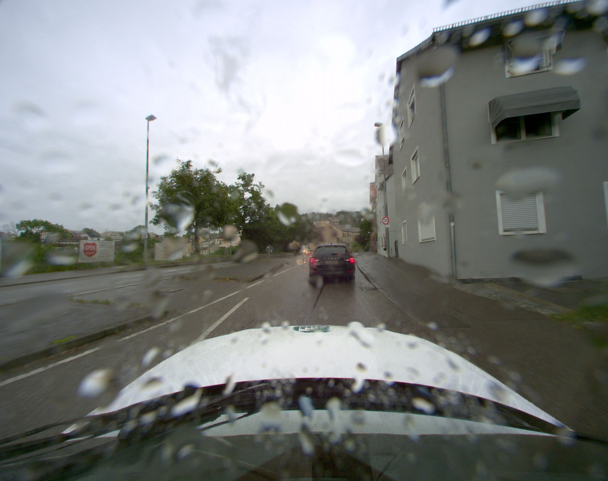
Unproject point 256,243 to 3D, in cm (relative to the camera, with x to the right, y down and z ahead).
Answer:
(-667, 60, 2966)

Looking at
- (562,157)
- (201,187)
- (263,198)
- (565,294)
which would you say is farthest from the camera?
(263,198)

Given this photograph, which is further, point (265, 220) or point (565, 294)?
point (265, 220)

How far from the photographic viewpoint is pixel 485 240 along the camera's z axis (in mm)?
6863

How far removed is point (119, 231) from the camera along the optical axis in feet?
222

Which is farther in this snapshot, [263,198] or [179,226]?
[263,198]

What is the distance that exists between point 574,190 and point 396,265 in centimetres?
680

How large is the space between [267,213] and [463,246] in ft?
82.7

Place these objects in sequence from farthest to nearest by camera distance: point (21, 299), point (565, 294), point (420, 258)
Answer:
point (420, 258) → point (21, 299) → point (565, 294)

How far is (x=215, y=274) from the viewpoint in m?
9.61

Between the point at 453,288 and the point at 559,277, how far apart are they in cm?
290

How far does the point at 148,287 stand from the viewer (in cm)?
779

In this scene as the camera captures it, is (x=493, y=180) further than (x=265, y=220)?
No

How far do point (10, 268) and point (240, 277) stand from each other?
13.3 metres

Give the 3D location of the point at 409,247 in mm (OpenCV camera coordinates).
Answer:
(5458, 466, 12236)

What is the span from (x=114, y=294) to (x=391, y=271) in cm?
978

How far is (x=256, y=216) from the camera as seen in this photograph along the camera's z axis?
27.6 m

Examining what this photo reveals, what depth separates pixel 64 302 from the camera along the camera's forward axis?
17.2ft

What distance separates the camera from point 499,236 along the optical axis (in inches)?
267

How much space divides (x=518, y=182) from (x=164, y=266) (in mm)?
17777

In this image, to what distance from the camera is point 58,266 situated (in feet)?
45.6

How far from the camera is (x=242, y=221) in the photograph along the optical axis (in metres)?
28.8

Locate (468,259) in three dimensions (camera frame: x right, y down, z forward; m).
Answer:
(4.88, 0.62, 6.94)
